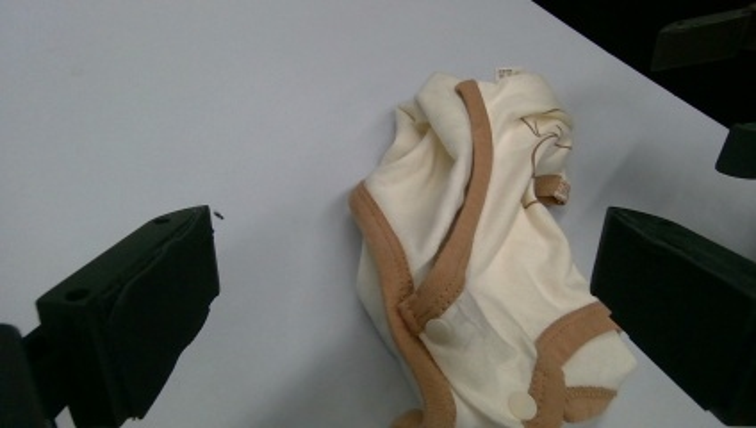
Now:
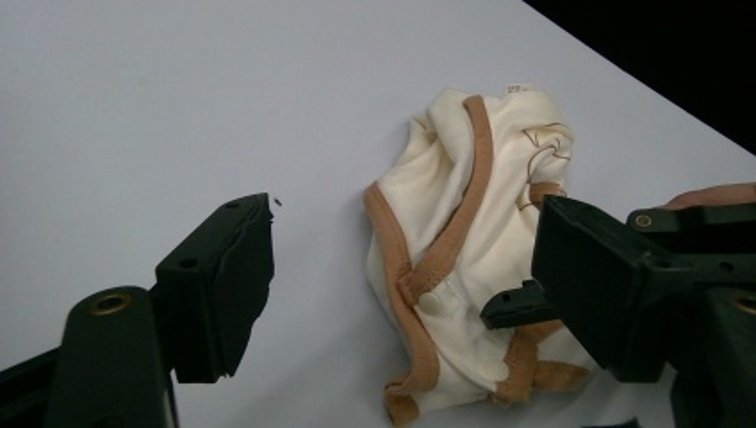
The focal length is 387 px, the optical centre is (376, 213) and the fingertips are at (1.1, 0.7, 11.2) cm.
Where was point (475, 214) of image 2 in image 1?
[479, 217]
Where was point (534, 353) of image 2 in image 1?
[561, 380]
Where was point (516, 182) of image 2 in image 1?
[520, 177]
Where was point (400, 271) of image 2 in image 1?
[400, 292]
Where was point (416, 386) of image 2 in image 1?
out of view
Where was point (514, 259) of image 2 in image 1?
[524, 266]
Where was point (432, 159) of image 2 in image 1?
[426, 154]
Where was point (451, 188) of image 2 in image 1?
[455, 187]
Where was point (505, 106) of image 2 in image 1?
[500, 91]
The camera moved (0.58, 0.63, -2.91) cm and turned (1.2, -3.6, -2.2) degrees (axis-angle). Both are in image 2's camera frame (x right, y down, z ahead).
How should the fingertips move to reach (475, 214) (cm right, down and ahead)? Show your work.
Same point in image 1: (479, 217)
Lens distortion: small
With the camera's turn undone = (479, 217) rotated by (-1.2, 3.6, 2.2) degrees = (505, 230)
Parallax in x = 505 − 475 = 30 px
Pixels from centre = 505 − 376 = 129 px
Depth = (focal length × move right − pixels from centre × move ahead) ÷ parallax = (387 × 0.58 − 129 × (-2.91)) ÷ 30 = (224.46 − (-375.39)) ÷ 30 = 599.85 ÷ 30 = 20.0 cm
Right of the camera = (x − centre x) × depth ÷ focal length = (475 − 376) × 20.0 ÷ 387 = 5.1 cm
Down from the camera = (y − centre y) × depth ÷ focal length = (214 − 213) × 20.0 ÷ 387 = 0.1 cm
From the fingertips = (right, down, depth) − fingertips = (5.1, 0.1, 20.0) − (1.1, 0.7, 11.2) = (4.0, -0.6, 8.8) cm
Between the fingers? no
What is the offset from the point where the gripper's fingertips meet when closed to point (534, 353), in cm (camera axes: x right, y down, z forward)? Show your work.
Same point in image 1: (561, 380)
Lens distortion: small
With the camera's turn undone = (561, 380) rotated by (-1.2, 3.6, 2.2) degrees = (587, 403)
Parallax in x = 587 − 534 = 53 px
Pixels from centre = 587 − 376 = 211 px
Depth = (focal length × move right − pixels from centre × move ahead) ÷ parallax = (387 × 0.58 − 211 × (-2.91)) ÷ 53 = (224.46 − (-614.01)) ÷ 53 = 838.47 ÷ 53 = 15.8 cm
Right of the camera = (x − centre x) × depth ÷ focal length = (534 − 376) × 15.8 ÷ 387 = 6.5 cm
Down from the camera = (y − centre y) × depth ÷ focal length = (353 − 213) × 15.8 ÷ 387 = 5.7 cm
From the fingertips = (right, down, depth) − fingertips = (6.5, 5.7, 15.8) − (1.1, 0.7, 11.2) = (5.4, 5.0, 4.6) cm
Between the fingers? no
